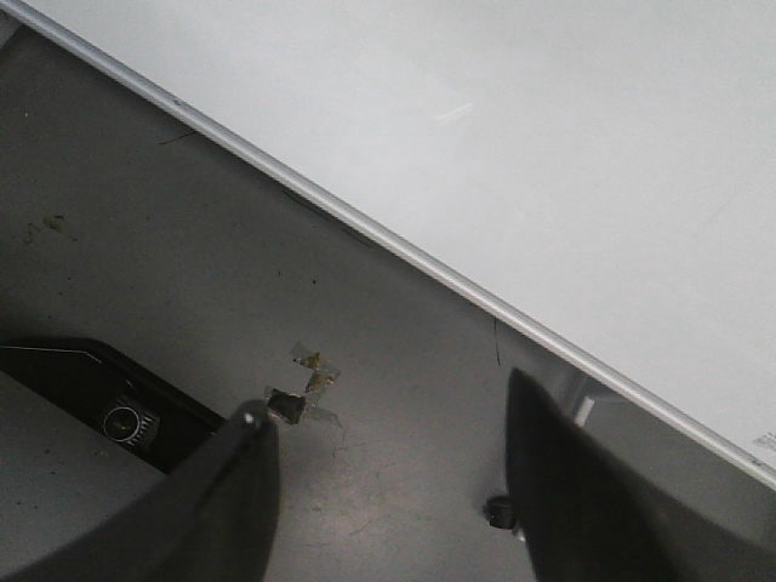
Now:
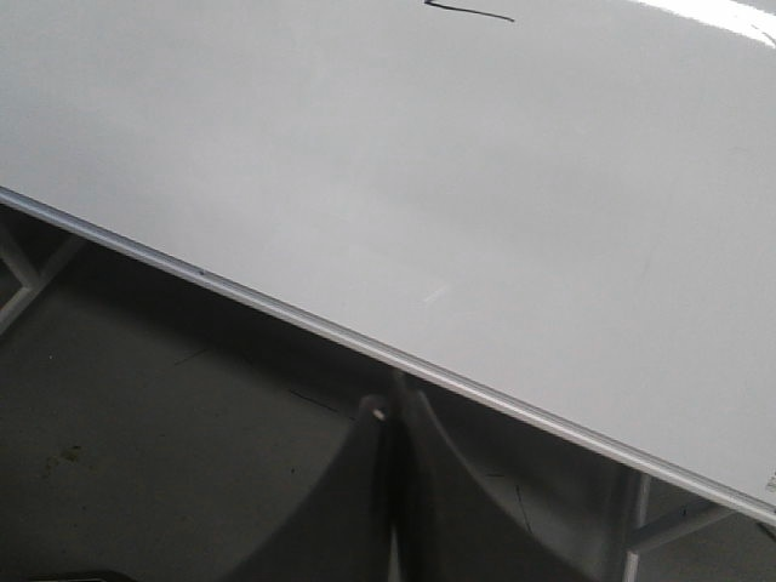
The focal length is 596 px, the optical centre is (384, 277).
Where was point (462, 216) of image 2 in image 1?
[505, 104]
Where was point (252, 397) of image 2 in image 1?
[243, 192]
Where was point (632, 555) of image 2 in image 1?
[588, 401]
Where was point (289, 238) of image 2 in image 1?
[283, 83]
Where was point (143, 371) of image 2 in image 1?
[128, 146]
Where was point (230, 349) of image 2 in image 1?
hidden
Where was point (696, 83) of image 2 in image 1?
out of view
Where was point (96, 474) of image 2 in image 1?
[80, 247]
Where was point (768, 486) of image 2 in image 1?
[756, 441]
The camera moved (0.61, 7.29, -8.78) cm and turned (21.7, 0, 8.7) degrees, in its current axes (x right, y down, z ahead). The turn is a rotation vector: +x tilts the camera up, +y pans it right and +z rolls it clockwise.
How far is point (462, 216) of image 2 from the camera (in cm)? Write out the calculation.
Match in image 1: (505, 104)
Lens distortion: small
Without the rotation = (505, 104) rotated by (-21.7, 0, -8.7) degrees = (491, 318)
Parallax in y = 318 - 216 = 102 px
Pixels from centre = 318 - 277 = 41 px
Depth = (focal length · move down - pixels from centre · move ahead) / parallax = (596 · 7.29 - 41 · (-8.78)) / 102 = (4344.84 - (-359.98)) / 102 = 4704.82 / 102 = 46.1 cm
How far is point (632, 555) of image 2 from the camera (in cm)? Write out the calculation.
Match in image 1: (588, 401)
Lens distortion: small
Without the rotation = (588, 401) rotated by (-21.7, 0, -8.7) degrees = (659, 629)
Parallax in y = 629 - 555 = 74 px
Pixels from centre = 629 - 277 = 352 px
Depth = (focal length · move down - pixels from centre · move ahead) / parallax = (596 · 7.29 - 352 · (-8.78)) / 74 = (4344.84 - (-3090.56)) / 74 = 7435.4 / 74 = 100.5 cm
